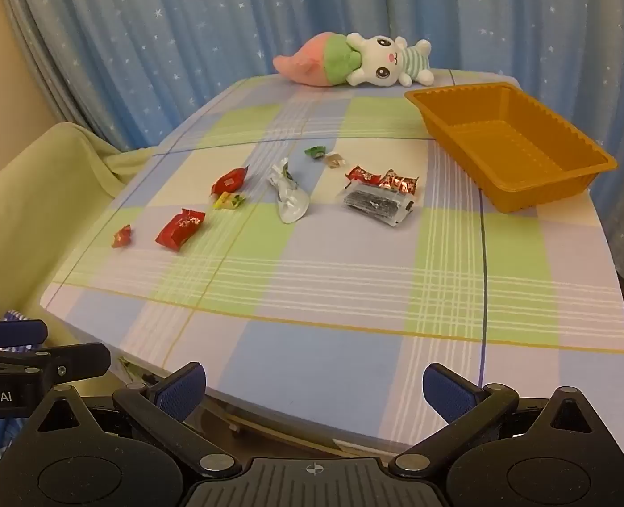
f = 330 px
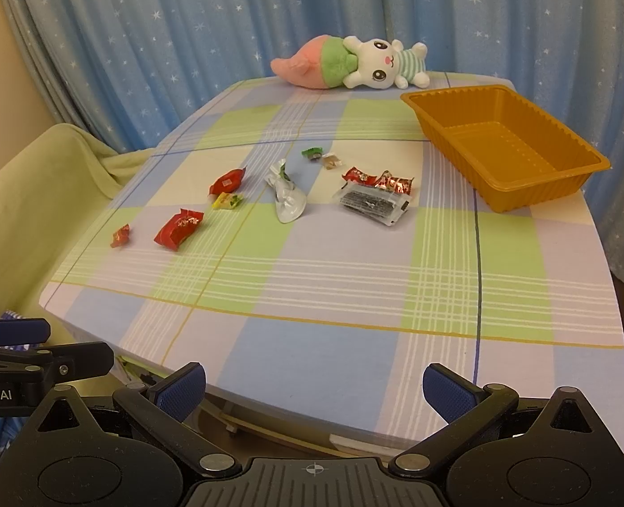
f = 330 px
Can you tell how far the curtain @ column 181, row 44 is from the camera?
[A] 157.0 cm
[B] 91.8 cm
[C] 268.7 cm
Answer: B
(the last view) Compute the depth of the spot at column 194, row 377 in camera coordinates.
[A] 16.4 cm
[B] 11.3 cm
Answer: B
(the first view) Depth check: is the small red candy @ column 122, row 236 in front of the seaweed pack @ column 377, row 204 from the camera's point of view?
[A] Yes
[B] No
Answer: B
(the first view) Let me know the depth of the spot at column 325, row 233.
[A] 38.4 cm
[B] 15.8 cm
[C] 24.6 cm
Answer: A
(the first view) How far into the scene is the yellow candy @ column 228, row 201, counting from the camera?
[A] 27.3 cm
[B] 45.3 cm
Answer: B
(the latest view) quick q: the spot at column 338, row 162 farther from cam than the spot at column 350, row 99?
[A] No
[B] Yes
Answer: A
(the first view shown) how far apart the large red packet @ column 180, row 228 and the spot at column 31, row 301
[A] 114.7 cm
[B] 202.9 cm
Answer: A
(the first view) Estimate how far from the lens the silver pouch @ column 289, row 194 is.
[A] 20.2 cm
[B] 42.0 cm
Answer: B
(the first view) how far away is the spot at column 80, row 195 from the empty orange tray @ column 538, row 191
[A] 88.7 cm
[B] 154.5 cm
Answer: B
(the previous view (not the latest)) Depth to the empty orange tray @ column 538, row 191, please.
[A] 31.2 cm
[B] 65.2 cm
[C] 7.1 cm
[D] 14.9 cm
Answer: A
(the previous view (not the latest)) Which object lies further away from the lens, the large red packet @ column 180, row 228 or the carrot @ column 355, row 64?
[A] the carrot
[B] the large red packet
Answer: A
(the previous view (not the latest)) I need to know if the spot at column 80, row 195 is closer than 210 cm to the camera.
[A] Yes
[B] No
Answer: A
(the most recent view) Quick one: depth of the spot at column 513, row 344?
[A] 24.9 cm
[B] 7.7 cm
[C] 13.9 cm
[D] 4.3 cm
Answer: A
